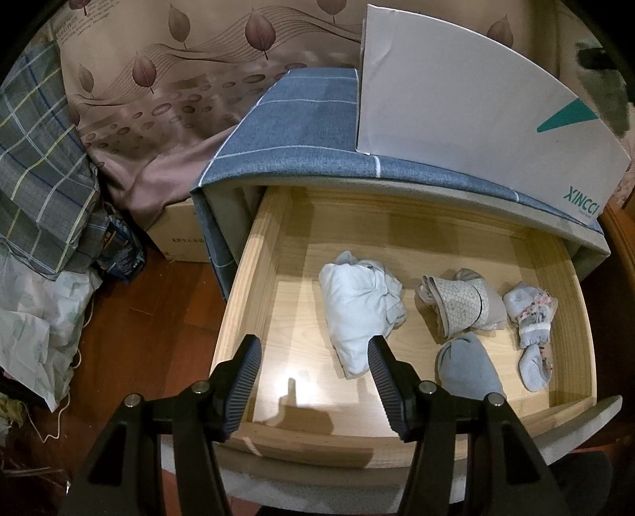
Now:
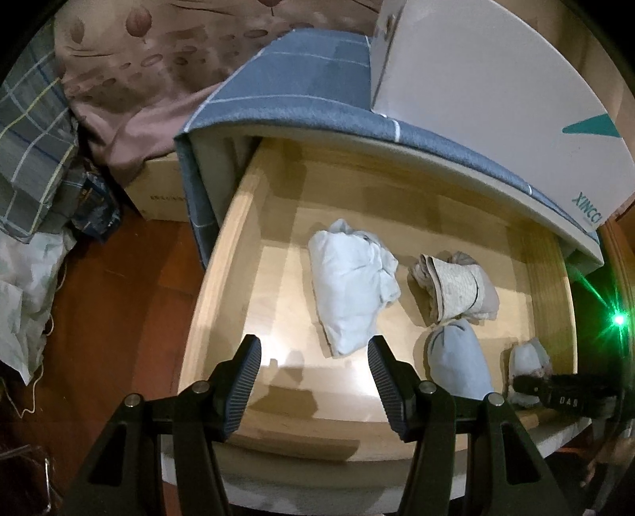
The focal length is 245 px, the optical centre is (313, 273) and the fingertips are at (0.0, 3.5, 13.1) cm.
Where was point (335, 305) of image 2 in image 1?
[343, 329]
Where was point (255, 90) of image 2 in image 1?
[254, 143]
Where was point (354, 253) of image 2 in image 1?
[359, 281]
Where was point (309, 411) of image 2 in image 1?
[324, 428]
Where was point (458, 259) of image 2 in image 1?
[462, 275]
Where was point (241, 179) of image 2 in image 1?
[253, 222]
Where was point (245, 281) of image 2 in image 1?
[262, 313]
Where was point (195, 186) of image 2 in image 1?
[212, 232]
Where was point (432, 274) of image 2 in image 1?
[434, 293]
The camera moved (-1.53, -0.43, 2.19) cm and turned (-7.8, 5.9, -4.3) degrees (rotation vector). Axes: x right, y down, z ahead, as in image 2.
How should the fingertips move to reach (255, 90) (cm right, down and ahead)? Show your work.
In image 1: (254, 143)
Lens distortion: too large to triangulate
Estimated depth: about 13.4 cm
Right of the camera: about -4.1 cm
Down from the camera: about -12.9 cm
From the fingertips = (right, down, depth) - fingertips = (-4.1, -12.9, 13.4) - (0.0, 3.5, 13.1) = (-4.1, -16.4, 0.3) cm
Between the fingers? no
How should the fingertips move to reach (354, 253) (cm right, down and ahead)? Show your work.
In image 1: (359, 281)
Lens distortion: small
Without the rotation = (359, 281) rotated by (7.8, -5.9, 4.3) degrees = (334, 250)
Parallax in x = 334 - 354 = -20 px
Pixels from centre = 334 - 313 = 21 px
Depth = (focal length * move right - pixels from centre * move ahead) / parallax = (245 * (-1.53) - 21 * 2.19) / (-20) = (-374.85 - 45.99) / (-20) = -420.84 / (-20) = 21.0 cm
Right of the camera = (x - centre x) * depth / focal length = (354 - 313) * 21.0 / 245 = 3.5 cm
Down from the camera = (y - centre y) * depth / focal length = (253 - 273) * 21.0 / 245 = -1.7 cm
From the fingertips = (right, down, depth) - fingertips = (3.5, -1.7, 21.0) - (0.0, 3.5, 13.1) = (3.5, -5.2, 7.9) cm
Between the fingers? no
